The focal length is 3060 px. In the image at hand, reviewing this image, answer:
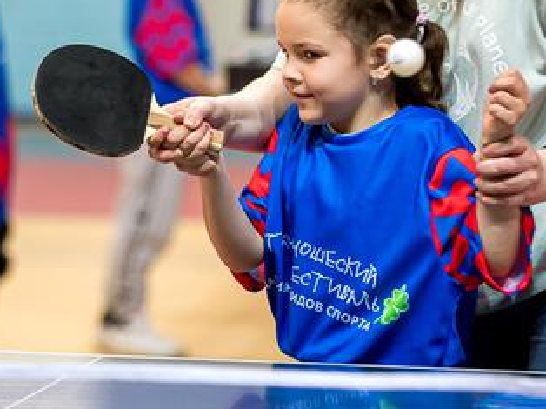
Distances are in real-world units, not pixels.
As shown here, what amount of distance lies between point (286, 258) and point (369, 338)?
0.19 metres

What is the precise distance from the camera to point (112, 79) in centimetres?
395

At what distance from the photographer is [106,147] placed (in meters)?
3.91

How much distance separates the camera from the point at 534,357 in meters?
4.14

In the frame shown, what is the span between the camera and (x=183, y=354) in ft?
31.1

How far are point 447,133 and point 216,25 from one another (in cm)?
1434

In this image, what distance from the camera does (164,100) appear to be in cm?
942

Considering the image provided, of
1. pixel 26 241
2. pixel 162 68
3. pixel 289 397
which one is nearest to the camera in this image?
pixel 289 397

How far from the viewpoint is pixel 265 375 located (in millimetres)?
3760

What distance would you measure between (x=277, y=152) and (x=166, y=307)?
6.57 metres

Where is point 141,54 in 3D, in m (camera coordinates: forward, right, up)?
(9.47, -0.41, 0.46)

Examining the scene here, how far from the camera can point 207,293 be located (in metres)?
11.3

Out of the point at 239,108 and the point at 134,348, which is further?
the point at 134,348

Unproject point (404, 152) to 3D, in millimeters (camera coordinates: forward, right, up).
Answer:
(4062, 174, 69)

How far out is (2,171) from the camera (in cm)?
830

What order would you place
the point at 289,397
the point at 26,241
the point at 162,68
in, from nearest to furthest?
1. the point at 289,397
2. the point at 162,68
3. the point at 26,241

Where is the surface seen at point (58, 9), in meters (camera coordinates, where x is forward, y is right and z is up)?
(18.62, -1.31, 1.18)

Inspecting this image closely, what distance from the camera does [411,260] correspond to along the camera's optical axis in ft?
13.3

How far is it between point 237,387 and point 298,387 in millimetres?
101

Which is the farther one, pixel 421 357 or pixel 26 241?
pixel 26 241

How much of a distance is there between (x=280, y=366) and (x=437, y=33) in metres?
0.57

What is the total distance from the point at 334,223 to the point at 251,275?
0.30m
